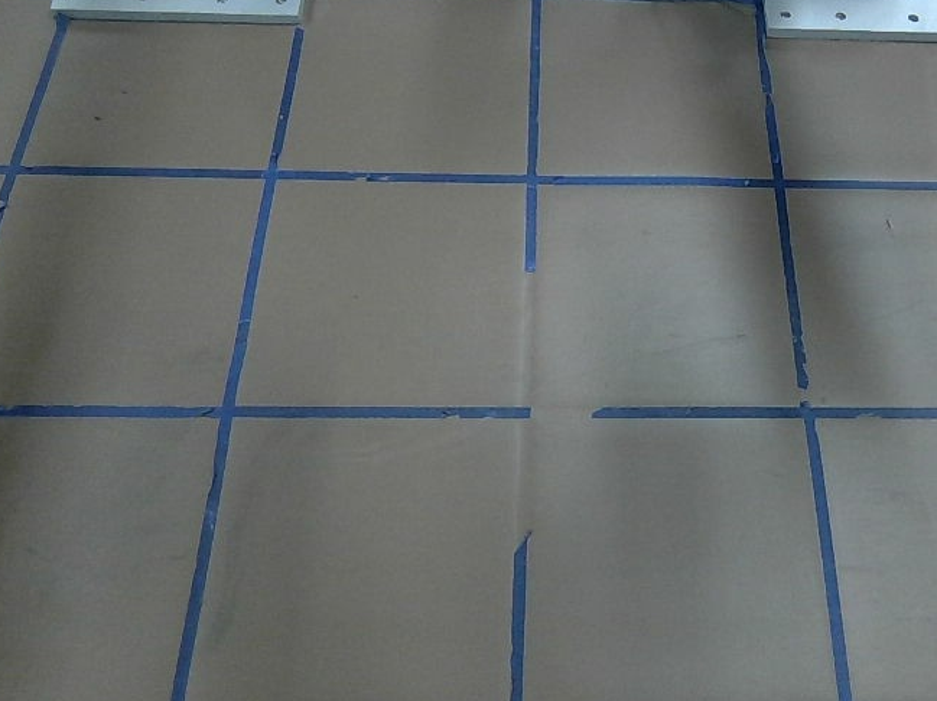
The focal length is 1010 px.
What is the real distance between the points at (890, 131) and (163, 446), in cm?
73.6
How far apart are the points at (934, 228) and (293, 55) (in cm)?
66.6
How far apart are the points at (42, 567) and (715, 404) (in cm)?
54.5
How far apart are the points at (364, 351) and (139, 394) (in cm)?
18.6
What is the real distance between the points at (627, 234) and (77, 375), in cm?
49.1
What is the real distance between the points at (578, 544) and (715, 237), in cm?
31.3
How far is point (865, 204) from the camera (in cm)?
97.7
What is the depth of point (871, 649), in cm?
76.9
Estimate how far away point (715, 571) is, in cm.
79.6
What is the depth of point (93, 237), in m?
0.914
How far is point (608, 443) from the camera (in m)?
0.838
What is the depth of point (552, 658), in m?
0.754
